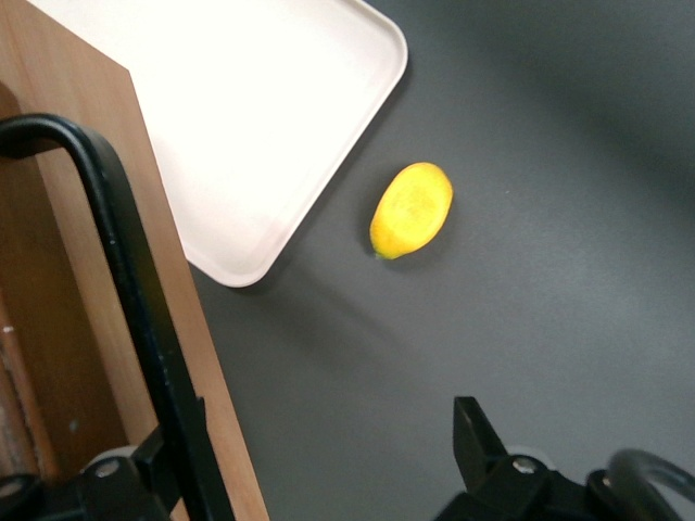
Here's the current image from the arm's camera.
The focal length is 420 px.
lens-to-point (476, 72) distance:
35.3 centimeters
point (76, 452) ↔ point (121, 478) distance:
3.5 centimeters
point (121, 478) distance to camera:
9.2 centimeters
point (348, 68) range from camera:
35.8 centimeters
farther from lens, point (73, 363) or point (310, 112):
Point (310, 112)
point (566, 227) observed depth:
35.8 centimeters
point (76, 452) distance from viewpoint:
11.6 centimeters
